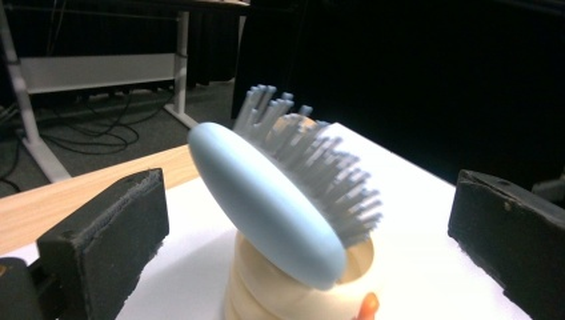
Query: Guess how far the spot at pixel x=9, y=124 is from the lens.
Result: Roughly 139.8 cm.
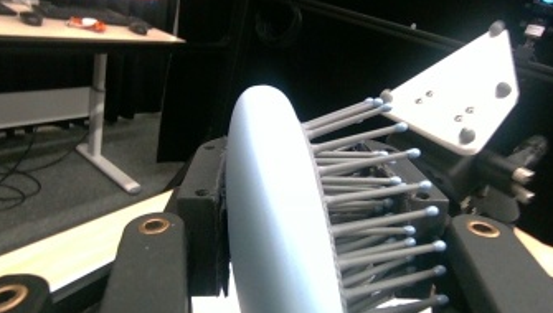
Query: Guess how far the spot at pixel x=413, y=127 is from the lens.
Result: Roughly 17.6 cm.
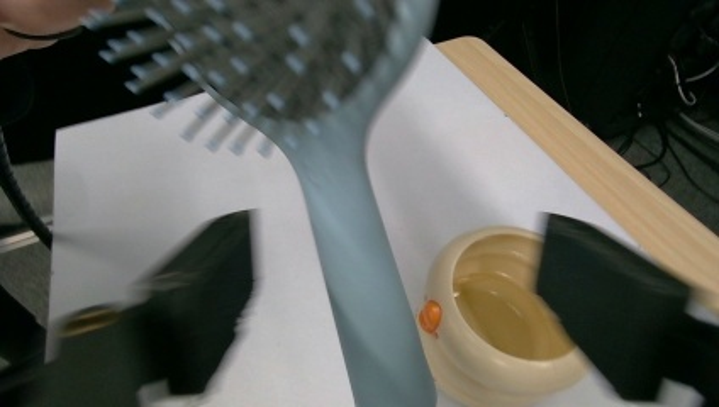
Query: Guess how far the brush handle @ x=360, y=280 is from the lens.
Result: Roughly 9.7 cm.
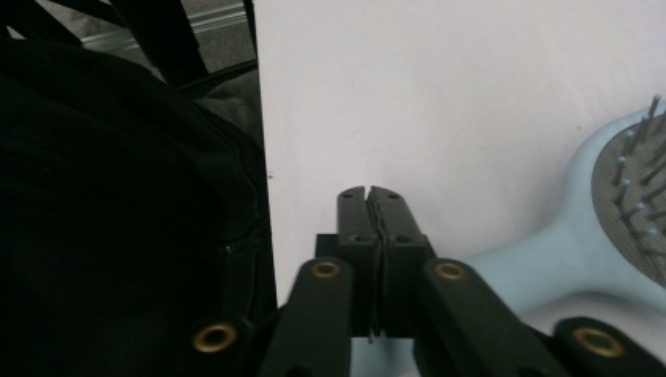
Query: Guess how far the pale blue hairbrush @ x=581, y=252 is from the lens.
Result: Roughly 10.4 cm.
